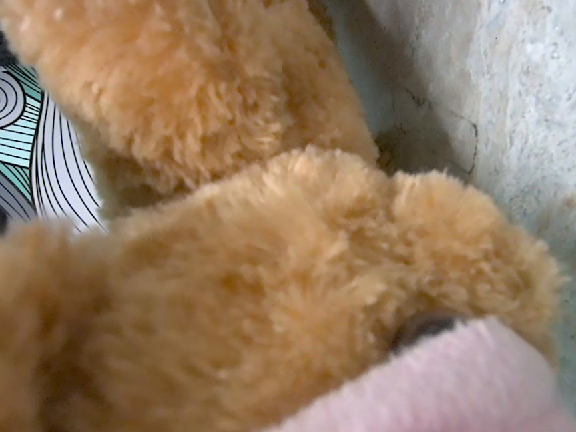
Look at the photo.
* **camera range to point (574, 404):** 5.5 inches
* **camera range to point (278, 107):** 5.1 inches
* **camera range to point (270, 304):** 3.3 inches
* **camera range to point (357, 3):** 8.2 inches
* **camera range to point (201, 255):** 3.4 inches
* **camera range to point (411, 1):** 6.8 inches
